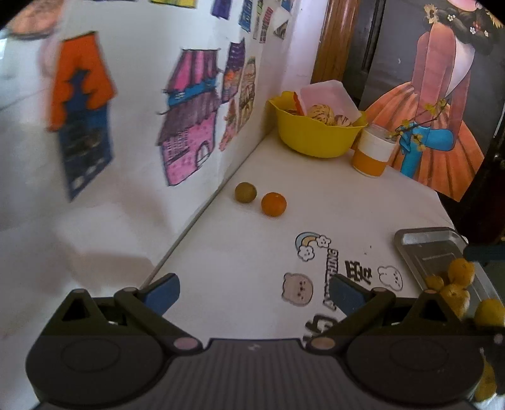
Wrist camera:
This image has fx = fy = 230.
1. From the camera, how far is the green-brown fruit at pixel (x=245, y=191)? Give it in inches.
Maybe 12.1 inches.
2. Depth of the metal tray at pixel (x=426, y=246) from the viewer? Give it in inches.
About 12.3 inches from the camera.
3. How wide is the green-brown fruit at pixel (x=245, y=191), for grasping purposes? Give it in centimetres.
Something like 3.0 centimetres.
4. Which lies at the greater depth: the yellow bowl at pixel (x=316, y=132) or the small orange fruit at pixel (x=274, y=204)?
Probably the yellow bowl.
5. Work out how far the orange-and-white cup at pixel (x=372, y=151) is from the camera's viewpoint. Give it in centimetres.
About 43.3 centimetres from the camera.
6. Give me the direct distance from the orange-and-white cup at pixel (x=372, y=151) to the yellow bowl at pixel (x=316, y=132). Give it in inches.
Close to 5.5 inches.
